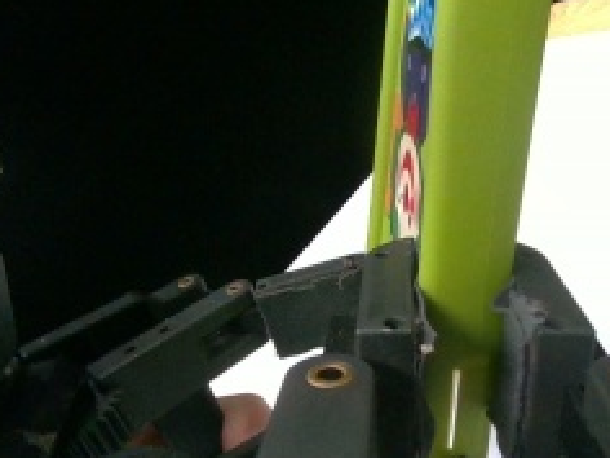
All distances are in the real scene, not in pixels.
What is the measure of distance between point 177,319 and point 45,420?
0.124 feet

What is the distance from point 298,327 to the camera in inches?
6.54

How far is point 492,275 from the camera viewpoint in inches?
3.13

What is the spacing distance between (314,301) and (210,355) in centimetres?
3.2

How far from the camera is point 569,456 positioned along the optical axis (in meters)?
0.071

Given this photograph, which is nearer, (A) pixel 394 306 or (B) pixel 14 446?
(A) pixel 394 306

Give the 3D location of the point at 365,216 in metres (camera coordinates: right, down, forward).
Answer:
(0.049, -0.010, 0.440)

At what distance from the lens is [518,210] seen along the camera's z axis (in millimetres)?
78

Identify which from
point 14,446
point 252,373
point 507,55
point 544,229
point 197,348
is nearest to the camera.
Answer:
point 507,55

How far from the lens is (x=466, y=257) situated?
7.9cm

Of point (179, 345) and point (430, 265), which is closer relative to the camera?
point (430, 265)

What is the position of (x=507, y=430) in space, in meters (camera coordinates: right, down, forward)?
(0.029, 0.029, 0.077)

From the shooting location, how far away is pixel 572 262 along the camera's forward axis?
0.267 m

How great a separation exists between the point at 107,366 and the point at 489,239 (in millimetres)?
110

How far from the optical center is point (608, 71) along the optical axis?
0.358 m

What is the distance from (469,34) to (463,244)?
0.028m

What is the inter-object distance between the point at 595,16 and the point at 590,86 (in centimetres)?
12.2

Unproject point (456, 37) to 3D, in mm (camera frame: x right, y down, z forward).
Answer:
(19, -24, 71)

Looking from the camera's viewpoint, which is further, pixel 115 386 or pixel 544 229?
pixel 544 229

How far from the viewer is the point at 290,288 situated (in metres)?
0.162

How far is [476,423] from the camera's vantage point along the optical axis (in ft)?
0.280

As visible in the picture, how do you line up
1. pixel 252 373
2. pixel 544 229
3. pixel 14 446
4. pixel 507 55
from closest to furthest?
pixel 507 55, pixel 14 446, pixel 544 229, pixel 252 373

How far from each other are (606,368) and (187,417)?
12.0 cm
